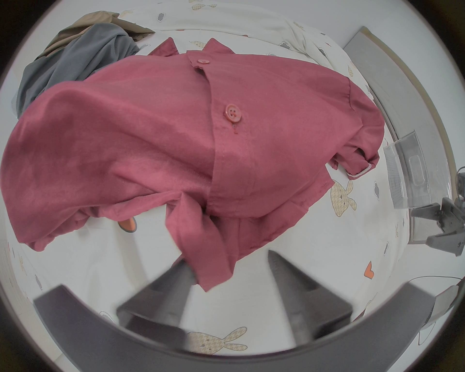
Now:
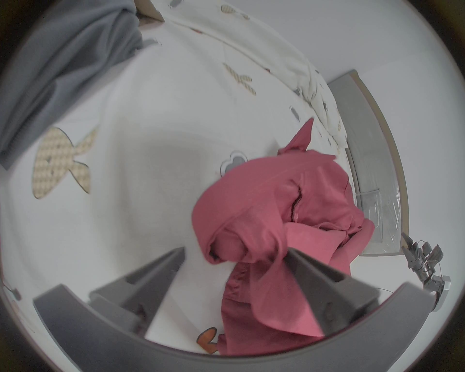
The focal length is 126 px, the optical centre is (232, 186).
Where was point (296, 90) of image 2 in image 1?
[283, 44]
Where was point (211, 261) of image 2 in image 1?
moved
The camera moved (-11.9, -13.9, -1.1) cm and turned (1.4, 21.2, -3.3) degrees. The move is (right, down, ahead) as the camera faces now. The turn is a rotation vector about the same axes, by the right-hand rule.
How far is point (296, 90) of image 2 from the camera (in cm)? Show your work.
In image 1: (283, 44)
Lens distortion: too large to triangulate
Depth by eye ≈ 31.9 cm
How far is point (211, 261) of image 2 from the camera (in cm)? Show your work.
In image 1: it moved, so can't triangulate
Depth by eye ≈ 9.1 cm
